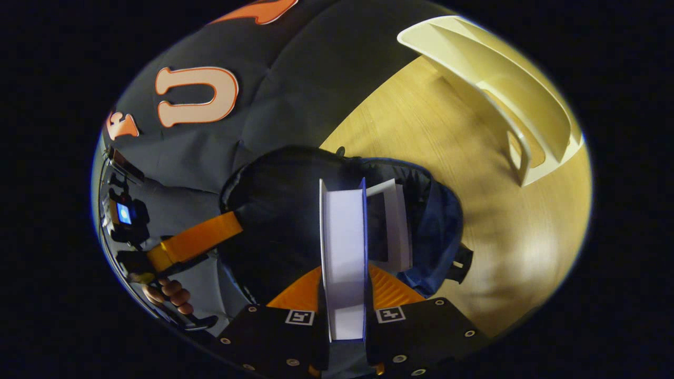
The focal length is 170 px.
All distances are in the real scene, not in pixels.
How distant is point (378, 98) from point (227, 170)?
2.088 ft

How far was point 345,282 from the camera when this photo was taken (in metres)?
0.112

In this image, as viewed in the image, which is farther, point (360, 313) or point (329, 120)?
point (329, 120)

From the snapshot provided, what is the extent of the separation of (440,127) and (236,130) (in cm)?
60.0

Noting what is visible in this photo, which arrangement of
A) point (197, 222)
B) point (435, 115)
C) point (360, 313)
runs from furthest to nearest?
point (197, 222) > point (435, 115) > point (360, 313)

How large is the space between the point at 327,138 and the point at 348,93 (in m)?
0.243

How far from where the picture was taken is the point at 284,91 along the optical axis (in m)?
0.376

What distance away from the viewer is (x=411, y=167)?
284 mm

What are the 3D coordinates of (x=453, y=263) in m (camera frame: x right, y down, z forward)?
(0.197, 0.135, 0.214)

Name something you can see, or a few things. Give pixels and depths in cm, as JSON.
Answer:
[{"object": "white book", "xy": [343, 247], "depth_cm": 11.9}]

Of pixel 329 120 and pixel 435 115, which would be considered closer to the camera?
pixel 435 115

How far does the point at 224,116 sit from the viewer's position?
387 mm

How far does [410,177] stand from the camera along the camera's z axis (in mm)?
286

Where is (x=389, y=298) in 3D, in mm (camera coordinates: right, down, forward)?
(33, 74, 83)

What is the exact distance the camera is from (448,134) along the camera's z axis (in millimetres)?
252

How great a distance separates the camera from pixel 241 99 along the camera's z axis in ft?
1.156

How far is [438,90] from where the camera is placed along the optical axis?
25.8 centimetres

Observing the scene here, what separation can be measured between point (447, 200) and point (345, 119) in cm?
48.2
